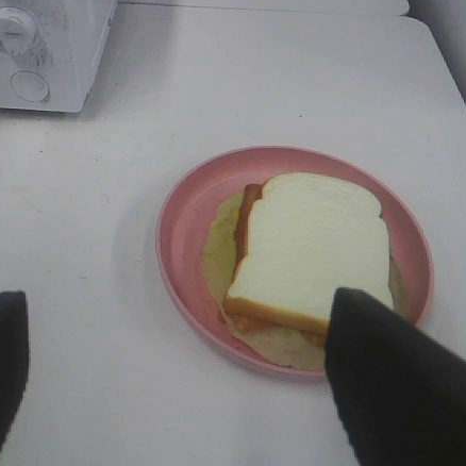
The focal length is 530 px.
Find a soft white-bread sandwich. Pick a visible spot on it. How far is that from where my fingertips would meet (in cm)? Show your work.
Where the fingertips would meet: pixel (179, 329), depth ≈ 12.0 cm
Soft white-bread sandwich: pixel (317, 236), depth ≈ 39.0 cm
Ahead = object depth − fingertip depth = 39.0 − 12.0 = 27.0 cm
Right of the fingertips ≈ 10.2 cm
Down from the fingertips ≈ 0.2 cm
Total distance = √(ahead² + right² + down²) = √(27.0² + 10.2² + 0.2²) = 28.9 cm
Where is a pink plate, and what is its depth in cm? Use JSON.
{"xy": [192, 204], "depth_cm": 45.6}
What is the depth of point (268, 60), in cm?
61.9
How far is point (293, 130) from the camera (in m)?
0.538
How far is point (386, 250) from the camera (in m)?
0.385
